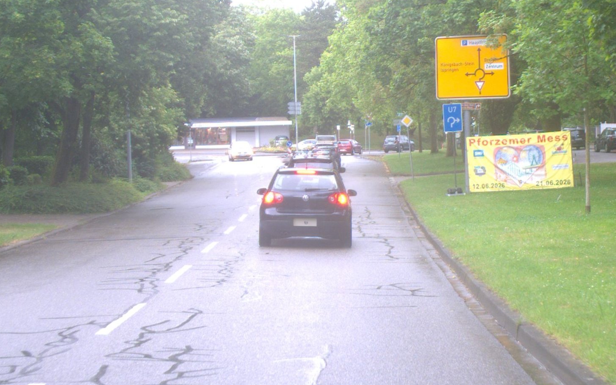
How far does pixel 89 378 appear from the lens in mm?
10488

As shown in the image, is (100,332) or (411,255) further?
(411,255)

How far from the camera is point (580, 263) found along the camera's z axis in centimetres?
1891

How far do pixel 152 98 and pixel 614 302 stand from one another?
136 ft

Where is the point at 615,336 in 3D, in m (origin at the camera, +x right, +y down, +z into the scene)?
(2.47, 1.15, 11.61)

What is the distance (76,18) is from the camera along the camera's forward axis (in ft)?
119

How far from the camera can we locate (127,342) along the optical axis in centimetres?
1267

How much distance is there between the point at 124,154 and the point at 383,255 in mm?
33927

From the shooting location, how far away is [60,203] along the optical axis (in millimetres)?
43100

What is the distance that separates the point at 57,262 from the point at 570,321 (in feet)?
40.6

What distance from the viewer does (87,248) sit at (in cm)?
2673

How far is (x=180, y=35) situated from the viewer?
39273 mm

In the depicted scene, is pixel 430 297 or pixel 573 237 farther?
pixel 573 237

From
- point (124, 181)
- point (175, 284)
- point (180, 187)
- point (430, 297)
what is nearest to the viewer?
point (430, 297)

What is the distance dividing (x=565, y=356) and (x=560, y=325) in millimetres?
1249

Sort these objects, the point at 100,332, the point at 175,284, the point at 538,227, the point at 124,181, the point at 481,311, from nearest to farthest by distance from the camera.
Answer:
the point at 100,332
the point at 481,311
the point at 175,284
the point at 538,227
the point at 124,181

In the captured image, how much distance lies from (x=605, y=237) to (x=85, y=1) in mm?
16599

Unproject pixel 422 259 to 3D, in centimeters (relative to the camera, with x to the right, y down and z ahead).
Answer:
(183, 107, 2316)

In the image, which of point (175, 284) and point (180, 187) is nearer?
point (175, 284)

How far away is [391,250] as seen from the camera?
2534 centimetres

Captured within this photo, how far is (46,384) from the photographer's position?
404 inches

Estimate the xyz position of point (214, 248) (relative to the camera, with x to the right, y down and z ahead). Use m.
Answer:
(-1.63, 0.97, 25.39)

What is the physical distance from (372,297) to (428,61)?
40005 millimetres
